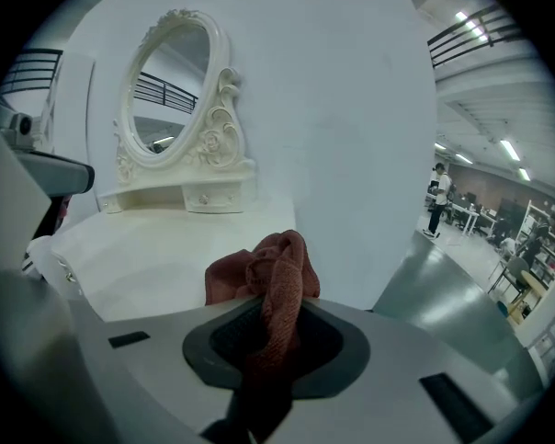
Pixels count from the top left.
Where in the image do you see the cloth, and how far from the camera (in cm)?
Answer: (274, 289), 8.9 cm
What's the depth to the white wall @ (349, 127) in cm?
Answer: 34.2
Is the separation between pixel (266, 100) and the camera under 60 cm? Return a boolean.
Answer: True
